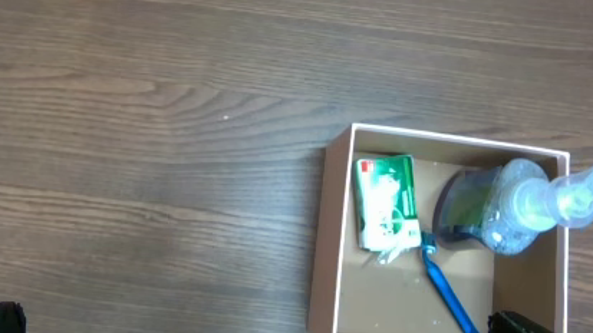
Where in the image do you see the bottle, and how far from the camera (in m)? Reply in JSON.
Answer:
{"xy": [511, 203], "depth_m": 0.371}

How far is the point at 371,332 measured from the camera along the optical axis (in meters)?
0.460

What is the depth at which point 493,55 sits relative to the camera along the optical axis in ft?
1.708

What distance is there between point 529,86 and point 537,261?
0.201 m

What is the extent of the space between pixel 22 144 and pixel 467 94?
459 mm

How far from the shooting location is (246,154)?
46.6cm

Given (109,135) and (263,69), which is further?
(263,69)

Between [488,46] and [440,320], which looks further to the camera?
[488,46]

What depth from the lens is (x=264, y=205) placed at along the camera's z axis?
1.512 ft

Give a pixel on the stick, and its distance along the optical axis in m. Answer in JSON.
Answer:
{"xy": [448, 293], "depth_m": 0.466}

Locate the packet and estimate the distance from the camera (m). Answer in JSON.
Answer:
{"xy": [386, 201], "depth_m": 0.449}

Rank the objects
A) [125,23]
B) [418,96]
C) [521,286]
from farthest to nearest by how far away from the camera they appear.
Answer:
1. [418,96]
2. [125,23]
3. [521,286]

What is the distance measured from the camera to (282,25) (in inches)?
19.34

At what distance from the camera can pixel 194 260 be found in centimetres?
44.4

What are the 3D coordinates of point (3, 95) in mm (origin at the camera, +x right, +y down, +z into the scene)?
(-292, -71, 440)

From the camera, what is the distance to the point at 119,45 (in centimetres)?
46.4

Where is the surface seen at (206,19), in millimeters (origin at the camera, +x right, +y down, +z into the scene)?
(-95, -154, 480)

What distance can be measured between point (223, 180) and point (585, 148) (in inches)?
15.19

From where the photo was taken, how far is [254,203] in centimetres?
46.0

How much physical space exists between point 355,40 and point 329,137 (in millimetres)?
109
